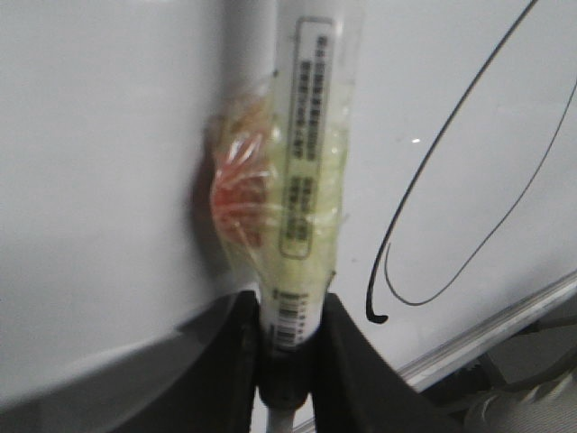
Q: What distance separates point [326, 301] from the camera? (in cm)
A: 10
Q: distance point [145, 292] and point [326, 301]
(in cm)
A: 4
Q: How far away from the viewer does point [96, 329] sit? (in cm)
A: 10
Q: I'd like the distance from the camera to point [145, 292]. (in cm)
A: 10
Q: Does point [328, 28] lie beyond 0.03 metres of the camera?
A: Yes
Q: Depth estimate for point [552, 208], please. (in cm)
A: 22
